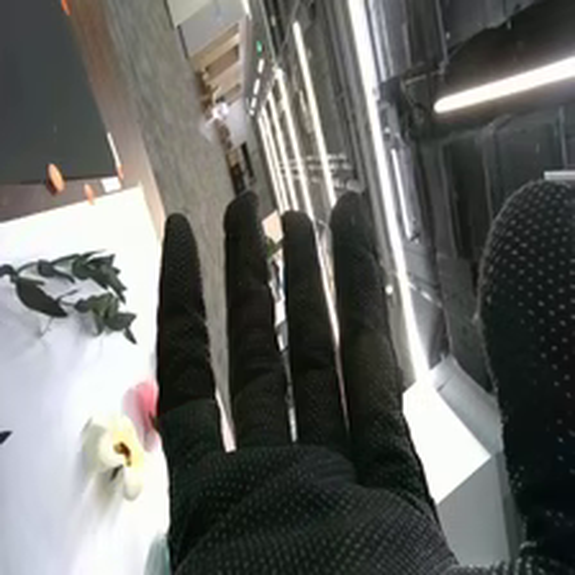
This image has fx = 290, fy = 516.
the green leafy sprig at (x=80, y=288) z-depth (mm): 232
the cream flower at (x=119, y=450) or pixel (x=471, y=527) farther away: pixel (x=471, y=527)
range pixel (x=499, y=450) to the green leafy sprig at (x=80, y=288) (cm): 379
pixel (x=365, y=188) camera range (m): 5.00
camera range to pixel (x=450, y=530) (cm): 310
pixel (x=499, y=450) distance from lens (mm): 3029
